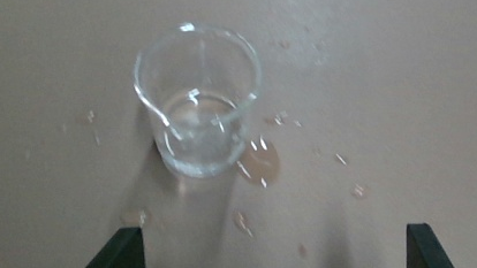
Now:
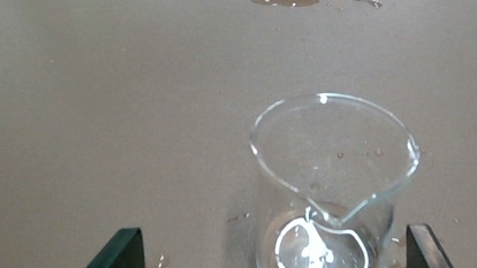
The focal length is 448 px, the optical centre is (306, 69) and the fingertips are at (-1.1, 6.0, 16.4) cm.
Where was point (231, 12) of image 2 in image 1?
out of view
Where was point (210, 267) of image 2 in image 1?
[125, 125]
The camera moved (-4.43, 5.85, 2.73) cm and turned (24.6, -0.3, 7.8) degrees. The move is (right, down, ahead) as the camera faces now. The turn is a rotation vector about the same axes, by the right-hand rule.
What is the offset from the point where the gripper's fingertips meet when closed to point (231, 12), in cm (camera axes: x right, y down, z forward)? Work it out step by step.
Match in image 1: out of view, so can't triangulate
Depth by eye ~ 37.5 cm
Right of the camera = (x - centre x) * depth / focal length = (231 - 306) * 37.5 / 448 = -6.3 cm
Down from the camera = (y - centre y) * depth / focal length = (12 - 69) * 37.5 / 448 = -4.8 cm
From the fingertips = (right, down, depth) - fingertips = (-6.3, -4.8, 37.5) - (-1.1, 6.0, 16.4) = (-5.2, -10.8, 21.1) cm
If I closed now, would that point be between the fingertips? no
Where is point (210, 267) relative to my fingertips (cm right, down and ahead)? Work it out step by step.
Match in image 1: (125, 125)
Lens distortion: small
Corrected for the turn = (125, 125) rotated by (-24.6, 0.3, -7.8) degrees = (121, 376)
Disparity in y = 376 - 267 = 109 px
Pixels from centre = 376 - 69 = 307 px
Depth = (focal length * move down - pixels from centre * move ahead) / disparity = (448 * 5.85 - 307 * 2.73) / 109 = (2620.8 - 838.11) / 109 = 1782.69 / 109 = 16.4 cm
Right of the camera = (x - centre x) * depth / focal length = (210 - 306) * 16.4 / 448 = -3.5 cm
Down from the camera = (y - centre y) * depth / focal length = (267 - 69) * 16.4 / 448 = 7.2 cm
From the fingertips = (right, down, depth) - fingertips = (-3.5, 7.2, 16.4) - (-1.1, 6.0, 16.4) = (-2.4, 1.2, 0.0) cm
If I closed now, would that point be between the fingertips? maybe
